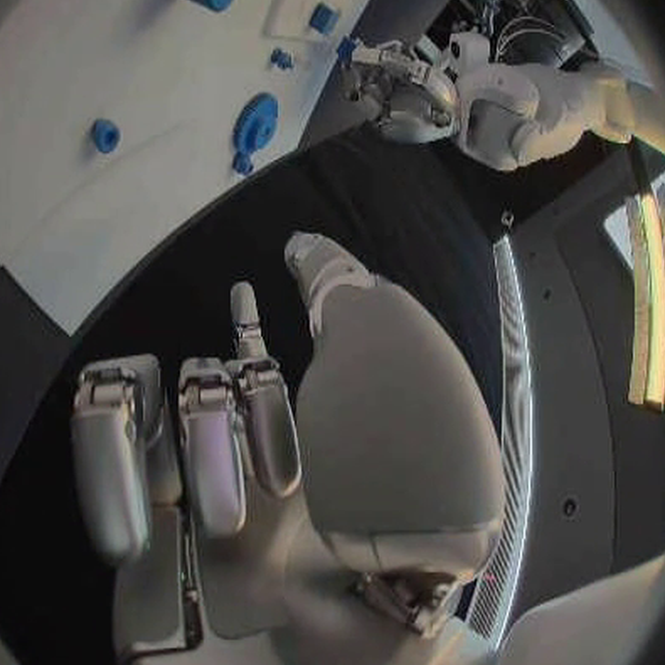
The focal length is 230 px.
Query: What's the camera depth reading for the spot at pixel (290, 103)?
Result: The depth is 0.230 meters.
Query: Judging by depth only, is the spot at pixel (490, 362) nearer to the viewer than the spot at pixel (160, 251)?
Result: no
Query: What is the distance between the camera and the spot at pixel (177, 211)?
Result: Somewhere near 0.185 meters.
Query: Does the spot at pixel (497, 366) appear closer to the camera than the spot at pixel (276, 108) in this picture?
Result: no
